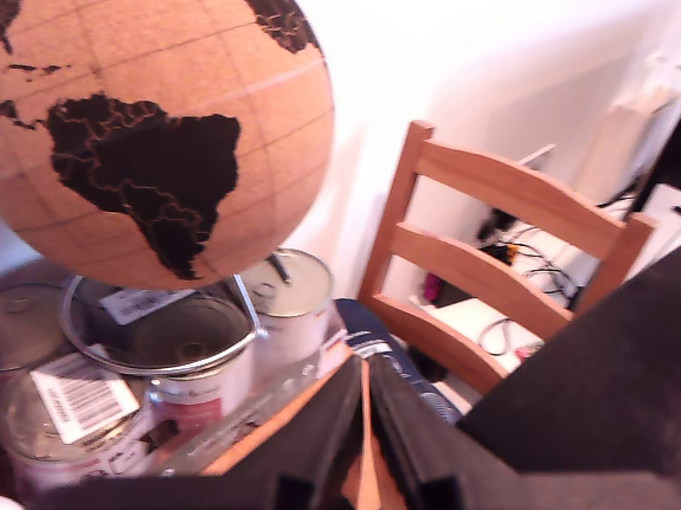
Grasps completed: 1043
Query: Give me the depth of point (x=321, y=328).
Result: 49.9 cm.
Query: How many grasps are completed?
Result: 1043 grasps
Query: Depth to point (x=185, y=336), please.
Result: 43.4 cm.
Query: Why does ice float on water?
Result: Ice floats because it is less dense than liquid water.
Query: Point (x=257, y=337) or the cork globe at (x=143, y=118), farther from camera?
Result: Point (x=257, y=337).
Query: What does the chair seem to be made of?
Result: Wood
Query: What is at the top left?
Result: A globe with black continents
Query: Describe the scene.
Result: A large globe with black continents sits above several metal cans, some with barcode labels. A wooden chair stands to the right near a white wall, with tangled cables behind it. Dark gripper fingers reach in from the bottom of the view.
